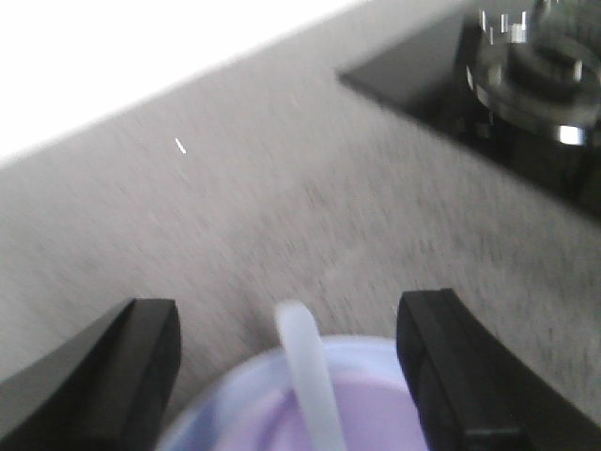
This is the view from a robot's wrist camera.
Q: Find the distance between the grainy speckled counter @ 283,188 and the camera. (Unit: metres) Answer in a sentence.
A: The grainy speckled counter @ 283,188 is at a depth of 0.417m.
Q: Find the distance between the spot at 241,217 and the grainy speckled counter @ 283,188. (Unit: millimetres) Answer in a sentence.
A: Taking depth into account, the spot at 241,217 and the grainy speckled counter @ 283,188 are 51mm apart.
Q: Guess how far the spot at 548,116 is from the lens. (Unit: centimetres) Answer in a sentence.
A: The spot at 548,116 is at a depth of 41.8cm.
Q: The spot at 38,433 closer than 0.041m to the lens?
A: no
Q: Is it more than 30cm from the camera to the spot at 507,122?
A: yes
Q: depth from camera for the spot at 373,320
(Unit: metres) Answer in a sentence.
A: Measured from the camera, the spot at 373,320 is 0.318m away.
